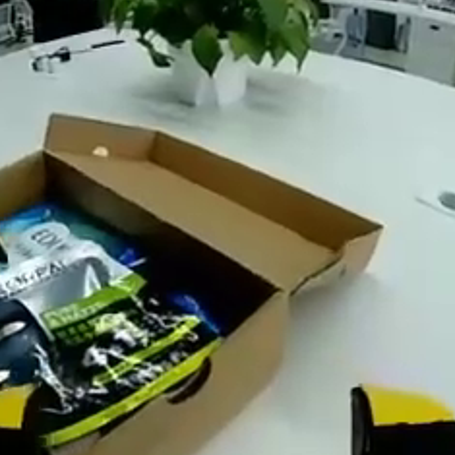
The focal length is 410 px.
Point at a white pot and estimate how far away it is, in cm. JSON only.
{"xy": [200, 90], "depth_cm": 70.0}
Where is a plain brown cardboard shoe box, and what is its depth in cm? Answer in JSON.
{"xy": [252, 241], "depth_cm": 34.0}
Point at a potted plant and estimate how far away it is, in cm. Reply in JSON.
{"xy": [225, 8], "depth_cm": 58.1}
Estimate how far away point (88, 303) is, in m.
0.253
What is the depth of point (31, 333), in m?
0.222
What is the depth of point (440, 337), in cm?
27.7
